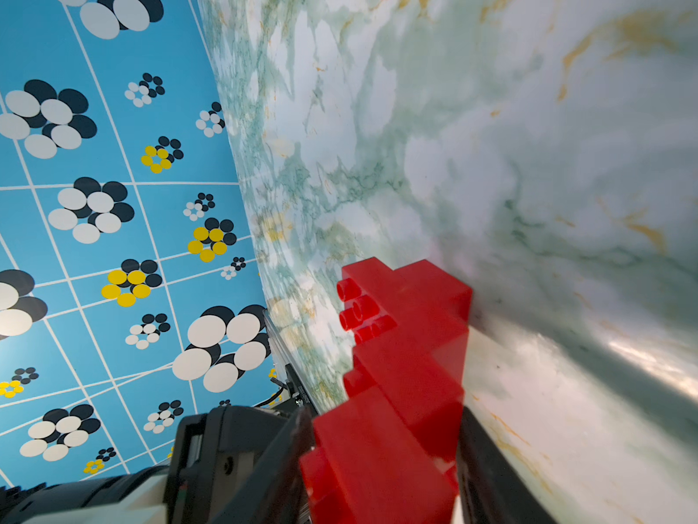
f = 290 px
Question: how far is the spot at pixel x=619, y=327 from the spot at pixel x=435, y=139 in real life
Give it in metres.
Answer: about 0.084 metres

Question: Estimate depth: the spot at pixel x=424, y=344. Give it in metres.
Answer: about 0.090 metres

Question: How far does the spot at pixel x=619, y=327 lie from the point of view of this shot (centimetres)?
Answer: about 7.3 centimetres

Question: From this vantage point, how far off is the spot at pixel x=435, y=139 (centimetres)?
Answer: about 11.4 centimetres

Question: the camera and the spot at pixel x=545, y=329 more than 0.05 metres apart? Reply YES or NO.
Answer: YES

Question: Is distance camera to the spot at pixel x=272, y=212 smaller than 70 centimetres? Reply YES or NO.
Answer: YES

